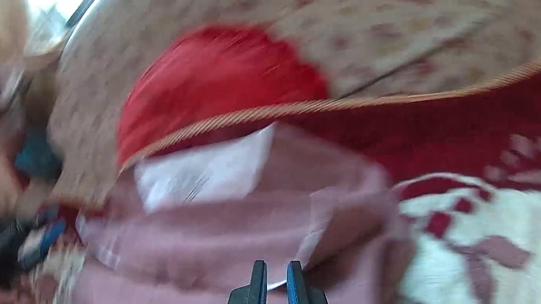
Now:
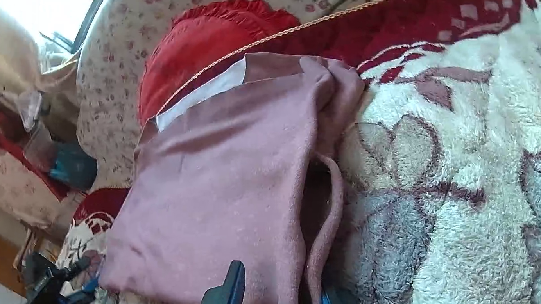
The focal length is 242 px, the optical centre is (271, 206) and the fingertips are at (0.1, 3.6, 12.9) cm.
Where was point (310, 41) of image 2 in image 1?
[348, 130]
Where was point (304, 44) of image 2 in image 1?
[340, 132]
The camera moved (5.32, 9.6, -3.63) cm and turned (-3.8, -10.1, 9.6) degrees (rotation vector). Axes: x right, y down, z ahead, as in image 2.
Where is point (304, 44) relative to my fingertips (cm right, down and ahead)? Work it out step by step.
Same point in image 1: (340, 132)
Lens distortion: noticeable, but triangulation still works here
Corrected for the turn = (340, 132) rotated by (3.8, 10.1, -9.6) degrees = (375, 93)
Shift in x = 375 − 304 = 71 px
Pixels from centre = 375 − 271 = 104 px
Depth = (focal length × move right − pixels from centre × move ahead) ÷ shift = (242 × 5.32 − 104 × (-3.63)) ÷ 71 = (1287.44 − (-377.52)) ÷ 71 = 1664.96 ÷ 71 = 23.5 cm
Right of the camera ≈ 3.8 cm
Down from the camera ≈ -18.9 cm
Offset = (right, down, depth) − fingertips = (3.8, -18.9, 23.5) − (0.1, 3.6, 12.9) = (3.7, -22.5, 10.6) cm
Would closing now pinch that exact spot? no
